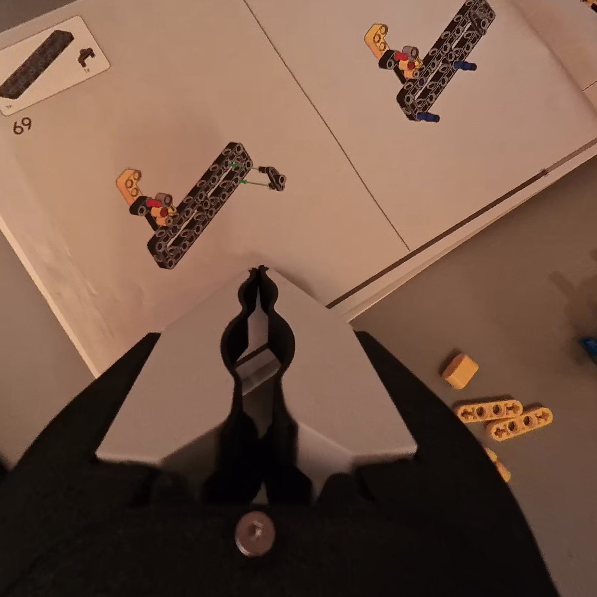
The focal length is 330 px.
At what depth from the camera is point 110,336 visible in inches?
5.48

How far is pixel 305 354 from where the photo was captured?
0.089 m

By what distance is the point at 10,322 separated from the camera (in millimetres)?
133

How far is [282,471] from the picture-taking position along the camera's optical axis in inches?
5.77

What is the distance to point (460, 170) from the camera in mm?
167

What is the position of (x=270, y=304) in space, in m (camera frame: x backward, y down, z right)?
(-0.119, 0.002, -0.011)

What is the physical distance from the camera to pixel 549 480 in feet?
0.557

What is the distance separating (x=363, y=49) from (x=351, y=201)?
7.2 cm

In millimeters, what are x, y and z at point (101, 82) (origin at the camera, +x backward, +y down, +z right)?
(-149, -102, -94)

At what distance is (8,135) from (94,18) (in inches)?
2.76

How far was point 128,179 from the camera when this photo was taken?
14.8cm

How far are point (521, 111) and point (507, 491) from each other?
0.581 ft

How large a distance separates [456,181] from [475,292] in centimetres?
5.4

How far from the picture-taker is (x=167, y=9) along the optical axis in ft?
0.516

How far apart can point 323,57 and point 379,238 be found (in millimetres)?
91

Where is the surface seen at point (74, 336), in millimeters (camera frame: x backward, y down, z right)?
(-137, 17, -100)

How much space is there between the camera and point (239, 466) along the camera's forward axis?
14.3 cm
